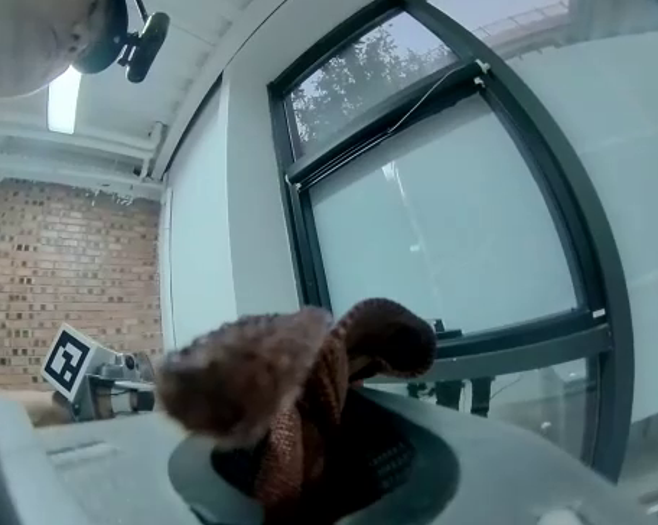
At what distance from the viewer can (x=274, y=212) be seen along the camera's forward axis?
869 mm

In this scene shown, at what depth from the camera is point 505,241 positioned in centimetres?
53.0

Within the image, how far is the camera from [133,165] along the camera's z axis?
1.252 m

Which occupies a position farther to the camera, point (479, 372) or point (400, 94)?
point (400, 94)

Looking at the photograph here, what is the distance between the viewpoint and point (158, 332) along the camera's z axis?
1.268 meters

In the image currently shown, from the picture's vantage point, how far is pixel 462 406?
1.895ft

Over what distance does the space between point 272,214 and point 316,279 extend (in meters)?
0.318

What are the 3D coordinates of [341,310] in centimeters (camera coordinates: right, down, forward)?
(4.9, 18.9, 83.8)

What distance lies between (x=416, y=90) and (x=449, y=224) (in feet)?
1.592

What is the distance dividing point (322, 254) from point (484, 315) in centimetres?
62.9

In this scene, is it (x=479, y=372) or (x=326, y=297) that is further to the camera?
(x=326, y=297)

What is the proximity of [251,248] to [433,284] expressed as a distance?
621 mm

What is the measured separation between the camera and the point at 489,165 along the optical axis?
1.855ft

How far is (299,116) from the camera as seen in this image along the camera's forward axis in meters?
1.009

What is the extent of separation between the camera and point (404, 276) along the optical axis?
0.705 metres

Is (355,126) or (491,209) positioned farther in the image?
(355,126)

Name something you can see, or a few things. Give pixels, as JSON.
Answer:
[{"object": "cloth", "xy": [290, 381]}]

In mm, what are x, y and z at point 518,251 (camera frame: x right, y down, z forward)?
(532, -36, 507)
